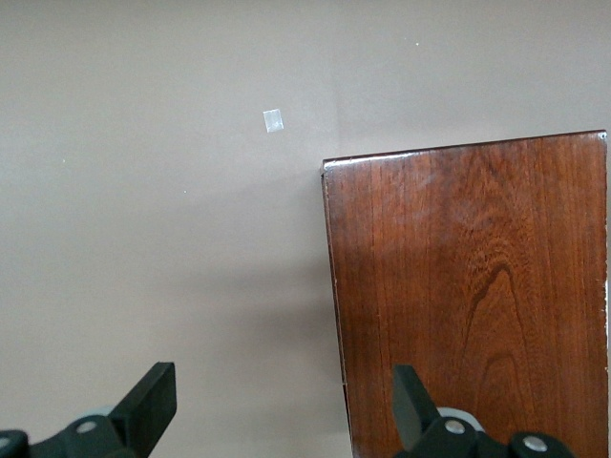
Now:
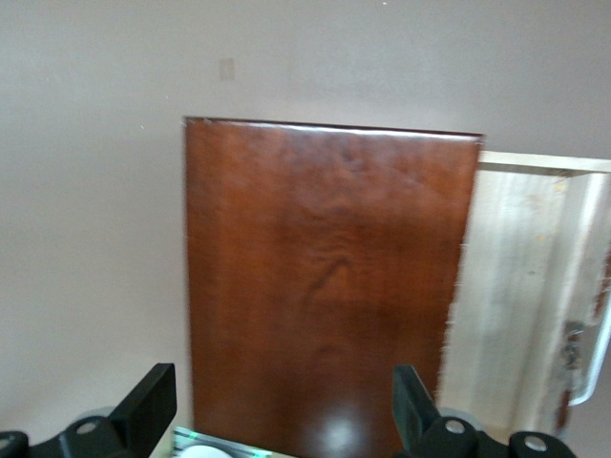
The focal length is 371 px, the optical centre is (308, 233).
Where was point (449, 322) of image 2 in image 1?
[605, 298]
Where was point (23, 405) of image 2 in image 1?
out of view
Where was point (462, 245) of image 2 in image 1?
[605, 227]
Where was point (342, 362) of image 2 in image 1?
[513, 365]
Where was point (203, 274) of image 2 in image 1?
[359, 315]
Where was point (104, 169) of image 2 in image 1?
[143, 244]
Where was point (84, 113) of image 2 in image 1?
[113, 188]
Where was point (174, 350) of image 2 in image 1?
[248, 425]
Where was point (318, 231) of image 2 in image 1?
[474, 243]
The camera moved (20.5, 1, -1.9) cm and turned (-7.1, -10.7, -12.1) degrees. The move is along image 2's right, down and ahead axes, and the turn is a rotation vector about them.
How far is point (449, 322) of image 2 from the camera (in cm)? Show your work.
Same point in image 1: (605, 298)
Lens distortion: small
With the camera's turn undone = (605, 298) rotated by (7.1, 10.7, 12.1) degrees = (708, 338)
Disparity in x = 708 - 449 = 259 px
Pixels from centre = 708 - 308 = 400 px
Depth = (focal length · move right - pixels from centre · move ahead) / disparity = (371 · 20.5 - 400 · (-1.9)) / 259 = (7605.5 - (-760)) / 259 = 8365.5 / 259 = 32.3 cm
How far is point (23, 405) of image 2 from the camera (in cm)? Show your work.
Same point in image 1: out of view, so can't triangulate
Estimated depth ≈ 79.4 cm
